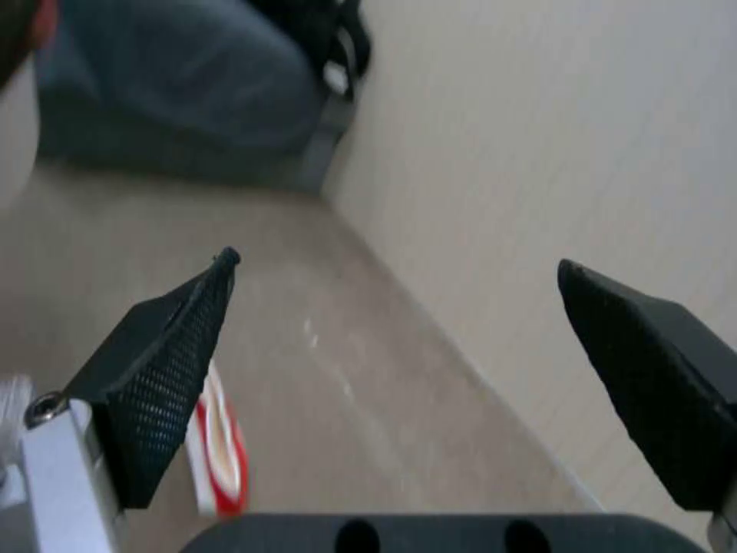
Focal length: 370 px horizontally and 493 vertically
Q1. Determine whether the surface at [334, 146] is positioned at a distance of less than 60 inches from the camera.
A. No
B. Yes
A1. B.

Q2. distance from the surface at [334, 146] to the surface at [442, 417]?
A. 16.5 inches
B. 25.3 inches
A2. B.

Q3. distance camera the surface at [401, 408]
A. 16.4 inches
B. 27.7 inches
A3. B.

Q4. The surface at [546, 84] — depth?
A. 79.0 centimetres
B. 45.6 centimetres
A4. A.

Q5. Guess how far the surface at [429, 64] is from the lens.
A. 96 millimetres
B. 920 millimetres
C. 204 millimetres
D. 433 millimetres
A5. B.

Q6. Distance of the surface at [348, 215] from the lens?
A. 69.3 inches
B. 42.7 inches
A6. B.

